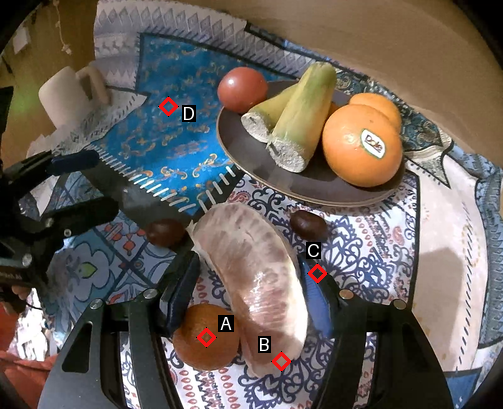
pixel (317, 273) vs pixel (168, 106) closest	pixel (317, 273)
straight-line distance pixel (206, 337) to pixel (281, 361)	1.7 in
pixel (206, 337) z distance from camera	3.0 in
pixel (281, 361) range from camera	3.1 in
